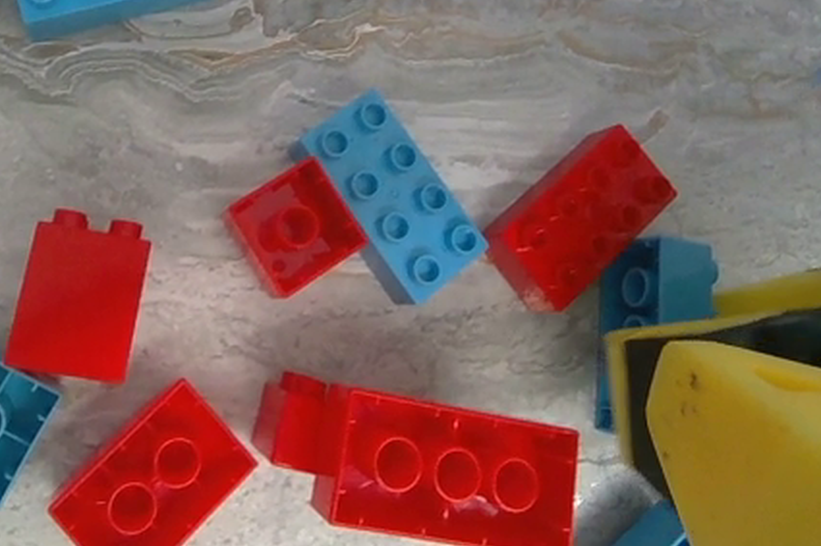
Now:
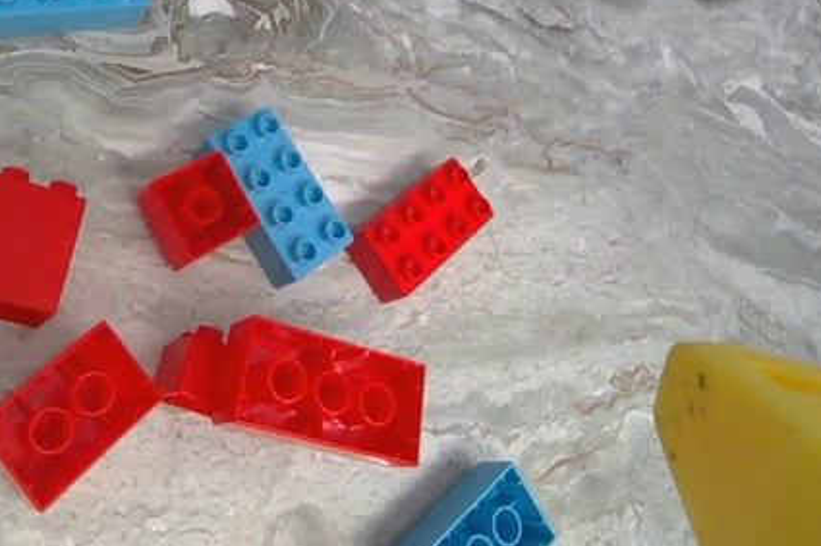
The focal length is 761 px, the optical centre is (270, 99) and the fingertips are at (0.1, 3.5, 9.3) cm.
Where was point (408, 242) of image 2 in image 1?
[560, 243]
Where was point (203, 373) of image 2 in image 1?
[303, 436]
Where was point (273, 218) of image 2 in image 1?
[383, 234]
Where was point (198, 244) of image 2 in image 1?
[292, 273]
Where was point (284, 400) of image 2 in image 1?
[394, 489]
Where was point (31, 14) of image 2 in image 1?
[77, 12]
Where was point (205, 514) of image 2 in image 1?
out of view
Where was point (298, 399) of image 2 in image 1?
[411, 487]
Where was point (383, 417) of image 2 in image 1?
[523, 501]
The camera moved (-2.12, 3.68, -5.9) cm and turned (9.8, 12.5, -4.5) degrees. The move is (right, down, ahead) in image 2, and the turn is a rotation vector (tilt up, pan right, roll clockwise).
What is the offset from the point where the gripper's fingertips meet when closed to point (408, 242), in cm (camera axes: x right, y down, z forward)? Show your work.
Same point in image 1: (560, 243)
Lens distortion: small
With the camera's turn undone = (560, 243) rotated by (-9.8, -12.5, 4.5) degrees = (374, 388)
Parallax in y = 388 - 242 = 146 px
Pixels from centre = 388 - 99 = 289 px
Depth = (focal length * move down - pixels from centre * move ahead) / parallax = (761 * 3.68 - 289 * (-5.9)) / 146 = (2800.48 - (-1705.1)) / 146 = 4505.58 / 146 = 30.9 cm
Right of the camera = (x - centre x) * depth / focal length = (408 - 270) * 30.9 / 761 = 5.6 cm
Down from the camera = (y - centre y) * depth / focal length = (242 - 99) * 30.9 / 761 = 5.8 cm
Offset = (right, down, depth) - fingertips = (5.6, 5.8, 30.9) - (0.1, 3.5, 9.3) = (5.5, 2.3, 21.6) cm
Between the fingers? no
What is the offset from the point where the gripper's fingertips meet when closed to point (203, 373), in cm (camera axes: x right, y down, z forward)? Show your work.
Same point in image 1: (303, 436)
Lens distortion: small
With the camera's turn undone = (303, 436) rotated by (-9.8, -12.5, 4.5) degrees = (95, 610)
Parallax in y = 610 - 373 = 237 px
Pixels from centre = 610 - 99 = 511 px
Depth = (focal length * move down - pixels from centre * move ahead) / parallax = (761 * 3.68 - 511 * (-5.9)) / 237 = (2800.48 - (-3014.9)) / 237 = 5815.38 / 237 = 24.5 cm
Right of the camera = (x - centre x) * depth / focal length = (203 - 270) * 24.5 / 761 = -2.2 cm
Down from the camera = (y - centre y) * depth / focal length = (373 - 99) * 24.5 / 761 = 8.8 cm
Offset = (right, down, depth) - fingertips = (-2.2, 8.8, 24.5) - (0.1, 3.5, 9.3) = (-2.3, 5.3, 15.2) cm
Between the fingers? no
